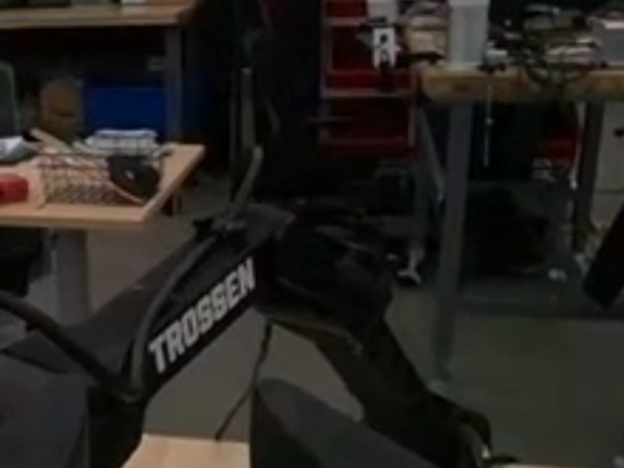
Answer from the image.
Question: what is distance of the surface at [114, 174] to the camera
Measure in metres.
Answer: ~2.264 m

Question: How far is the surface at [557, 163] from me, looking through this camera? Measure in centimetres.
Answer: ~389.5 cm

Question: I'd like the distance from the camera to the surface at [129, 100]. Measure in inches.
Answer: ~187.4 in

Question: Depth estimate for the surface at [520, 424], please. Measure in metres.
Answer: ~2.998 m

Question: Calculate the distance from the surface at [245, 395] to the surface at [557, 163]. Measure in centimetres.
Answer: ~166.4 cm

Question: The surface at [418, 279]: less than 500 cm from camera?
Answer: yes

